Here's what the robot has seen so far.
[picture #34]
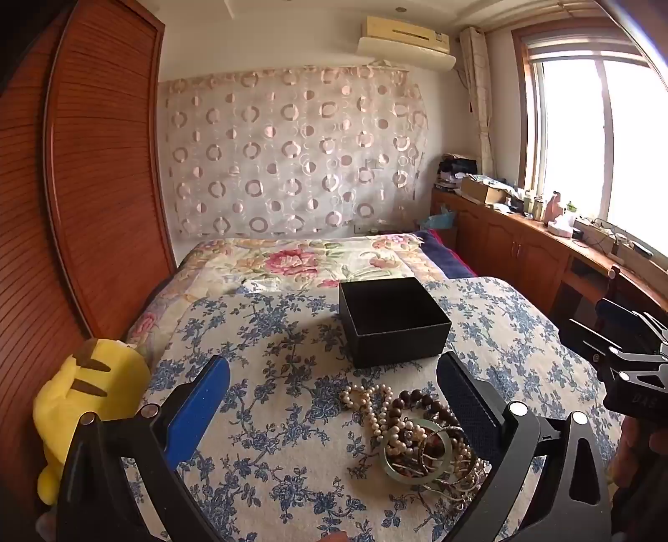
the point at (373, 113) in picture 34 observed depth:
180 cm
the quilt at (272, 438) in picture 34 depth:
23 cm
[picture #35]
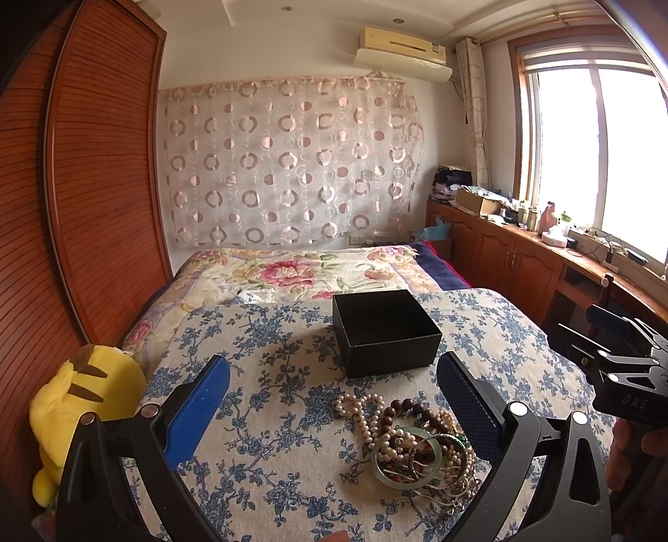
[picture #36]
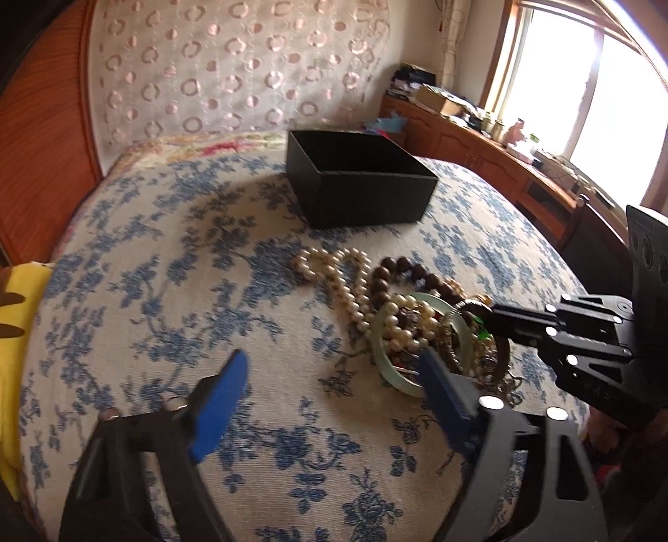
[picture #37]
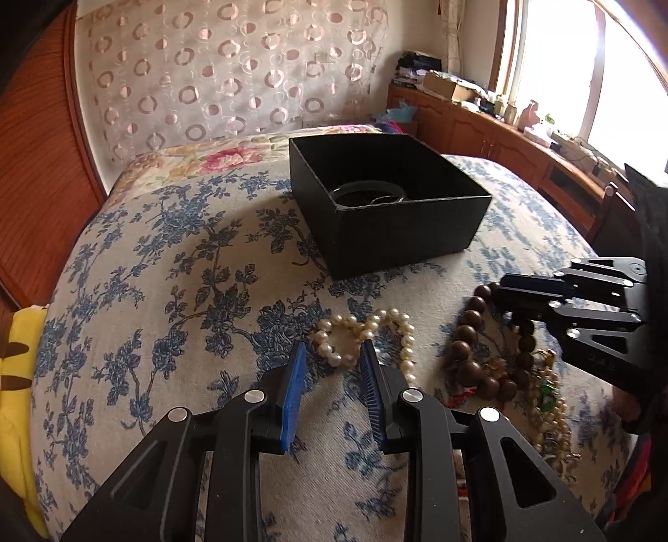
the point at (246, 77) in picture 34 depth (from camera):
150 cm
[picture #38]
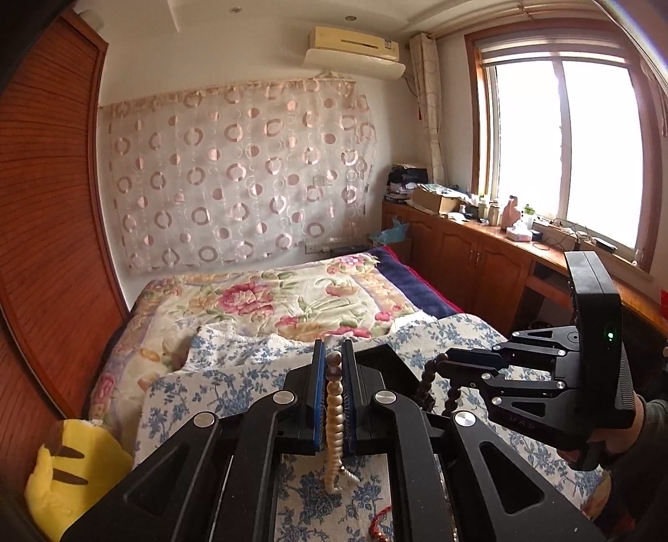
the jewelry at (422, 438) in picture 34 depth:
20 cm
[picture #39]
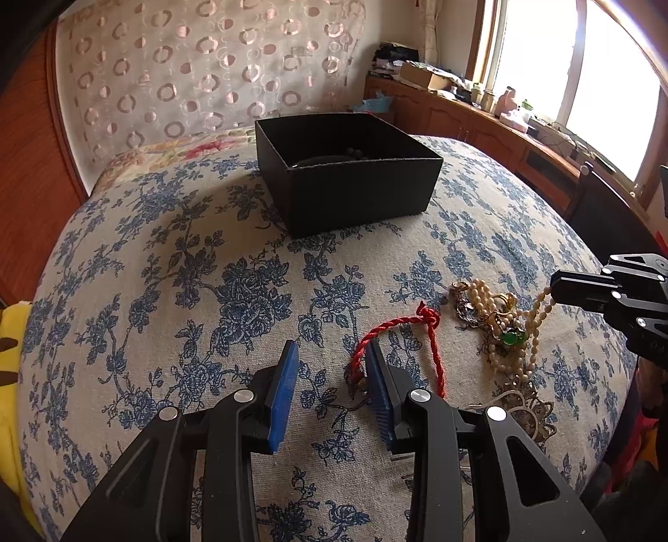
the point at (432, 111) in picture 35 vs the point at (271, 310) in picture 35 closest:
The point at (271, 310) in picture 35
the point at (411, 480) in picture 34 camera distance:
17 cm
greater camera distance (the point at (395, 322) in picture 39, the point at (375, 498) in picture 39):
The point at (395, 322) in picture 39
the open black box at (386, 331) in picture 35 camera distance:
40 cm
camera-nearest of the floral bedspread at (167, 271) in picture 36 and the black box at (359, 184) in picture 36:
The floral bedspread
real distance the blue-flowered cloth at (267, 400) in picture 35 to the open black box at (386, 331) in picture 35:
21 cm
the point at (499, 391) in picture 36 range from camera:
14 cm
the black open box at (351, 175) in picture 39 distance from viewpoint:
16 cm
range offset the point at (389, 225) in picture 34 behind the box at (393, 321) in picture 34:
190 cm
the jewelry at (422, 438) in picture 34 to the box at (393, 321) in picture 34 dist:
20 cm
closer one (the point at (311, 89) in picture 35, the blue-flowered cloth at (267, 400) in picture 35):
The blue-flowered cloth at (267, 400) in picture 35
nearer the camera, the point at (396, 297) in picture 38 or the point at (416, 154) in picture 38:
The point at (396, 297) in picture 38
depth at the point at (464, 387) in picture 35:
8 cm
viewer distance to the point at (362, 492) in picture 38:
22 cm
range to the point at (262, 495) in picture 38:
4 cm
